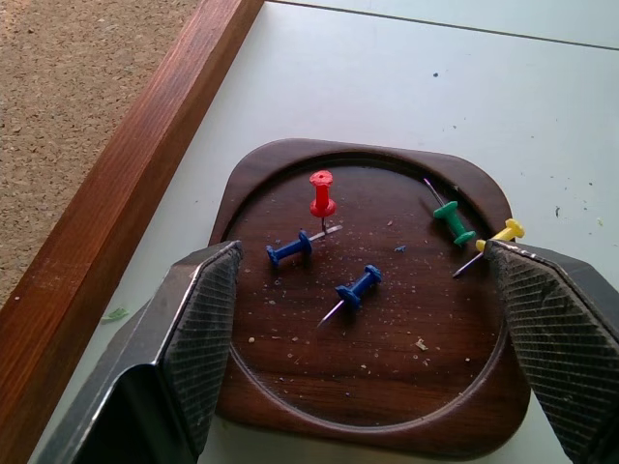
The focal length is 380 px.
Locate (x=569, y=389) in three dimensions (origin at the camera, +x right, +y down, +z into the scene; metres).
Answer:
(0.047, 0.028, 0.067)

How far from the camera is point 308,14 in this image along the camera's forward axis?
17.9cm

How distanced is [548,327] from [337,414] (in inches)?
2.07

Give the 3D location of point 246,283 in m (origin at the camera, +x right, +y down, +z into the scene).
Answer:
(-0.017, 0.015, 0.111)

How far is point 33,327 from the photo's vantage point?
9.9cm

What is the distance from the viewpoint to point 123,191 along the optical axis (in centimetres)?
12.0

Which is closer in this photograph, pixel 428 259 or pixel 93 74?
pixel 428 259

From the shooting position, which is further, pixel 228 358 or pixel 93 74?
pixel 93 74

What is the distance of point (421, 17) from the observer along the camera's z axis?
180 mm

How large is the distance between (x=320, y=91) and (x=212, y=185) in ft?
0.20

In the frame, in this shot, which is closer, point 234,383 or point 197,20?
point 234,383

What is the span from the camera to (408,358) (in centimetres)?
10.1

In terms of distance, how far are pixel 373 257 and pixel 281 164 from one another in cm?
4.4

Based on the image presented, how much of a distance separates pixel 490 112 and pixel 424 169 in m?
0.05

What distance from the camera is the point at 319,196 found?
0.11 m

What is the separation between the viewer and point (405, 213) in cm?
12.3

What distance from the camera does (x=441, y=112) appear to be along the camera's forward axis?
15.2 cm

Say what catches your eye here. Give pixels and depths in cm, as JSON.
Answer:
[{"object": "tray", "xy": [280, 405], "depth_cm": 9.4}]
